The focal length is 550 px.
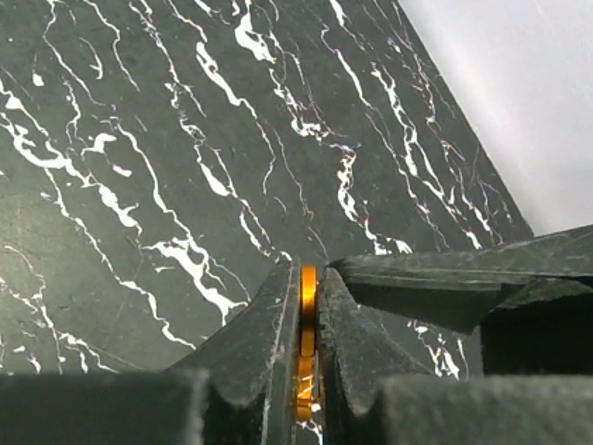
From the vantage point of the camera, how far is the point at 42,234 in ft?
0.96

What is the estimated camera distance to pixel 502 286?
15.0 centimetres

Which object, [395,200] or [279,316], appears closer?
[279,316]

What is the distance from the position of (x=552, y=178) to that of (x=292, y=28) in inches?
14.50

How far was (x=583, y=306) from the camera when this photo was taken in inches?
5.87

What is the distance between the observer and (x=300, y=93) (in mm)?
451

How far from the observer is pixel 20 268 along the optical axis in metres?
0.28

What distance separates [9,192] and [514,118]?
53.5cm

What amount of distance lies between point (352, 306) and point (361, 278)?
0.04 meters

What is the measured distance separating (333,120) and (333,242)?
0.359 feet

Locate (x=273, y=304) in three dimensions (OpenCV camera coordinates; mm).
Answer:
(-4, 16, 111)

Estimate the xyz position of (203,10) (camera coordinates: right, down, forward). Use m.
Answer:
(-0.069, -0.157, 0.406)

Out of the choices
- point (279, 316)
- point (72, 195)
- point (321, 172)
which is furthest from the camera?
point (321, 172)

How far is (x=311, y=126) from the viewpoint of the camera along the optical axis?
44.9 centimetres

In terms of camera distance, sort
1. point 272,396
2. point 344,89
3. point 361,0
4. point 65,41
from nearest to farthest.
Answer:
1. point 272,396
2. point 65,41
3. point 344,89
4. point 361,0

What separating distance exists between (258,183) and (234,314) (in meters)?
0.10

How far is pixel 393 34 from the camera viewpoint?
22.32 inches

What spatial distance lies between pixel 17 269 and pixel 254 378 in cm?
24.6

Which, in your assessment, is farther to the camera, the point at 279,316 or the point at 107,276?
the point at 107,276

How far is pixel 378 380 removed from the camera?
75 mm

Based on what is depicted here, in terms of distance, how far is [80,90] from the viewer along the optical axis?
328 mm

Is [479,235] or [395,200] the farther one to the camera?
[479,235]

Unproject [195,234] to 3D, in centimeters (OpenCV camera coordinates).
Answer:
(-6.4, 0.7, 35.3)
